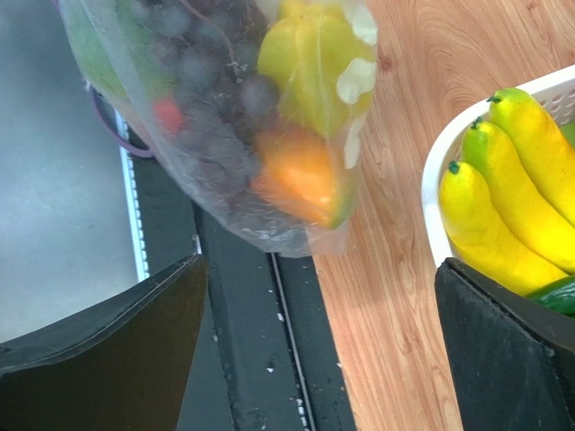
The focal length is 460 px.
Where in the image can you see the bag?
(224, 100)

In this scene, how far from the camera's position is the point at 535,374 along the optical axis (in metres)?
0.08

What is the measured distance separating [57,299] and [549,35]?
526mm

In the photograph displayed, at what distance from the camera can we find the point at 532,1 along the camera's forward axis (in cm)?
40.3

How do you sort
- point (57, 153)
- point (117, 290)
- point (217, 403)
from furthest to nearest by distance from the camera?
1. point (57, 153)
2. point (117, 290)
3. point (217, 403)

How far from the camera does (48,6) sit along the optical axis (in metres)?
0.56

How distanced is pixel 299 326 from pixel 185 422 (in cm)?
12.7

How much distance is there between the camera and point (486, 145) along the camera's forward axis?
0.831 ft

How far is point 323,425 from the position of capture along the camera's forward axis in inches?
14.72

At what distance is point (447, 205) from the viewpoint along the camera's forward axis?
267 millimetres

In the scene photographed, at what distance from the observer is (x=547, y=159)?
29.0 centimetres

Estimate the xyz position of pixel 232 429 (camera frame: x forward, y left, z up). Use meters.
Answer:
(0.387, 0.046, -0.180)

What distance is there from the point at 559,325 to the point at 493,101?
212mm

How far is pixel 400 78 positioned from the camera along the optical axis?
0.42m

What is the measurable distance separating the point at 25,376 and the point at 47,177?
19.39 inches

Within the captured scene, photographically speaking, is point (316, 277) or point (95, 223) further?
point (95, 223)

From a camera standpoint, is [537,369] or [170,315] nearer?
[537,369]

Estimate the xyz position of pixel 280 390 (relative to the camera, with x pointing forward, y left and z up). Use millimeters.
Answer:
(387, 5, -148)
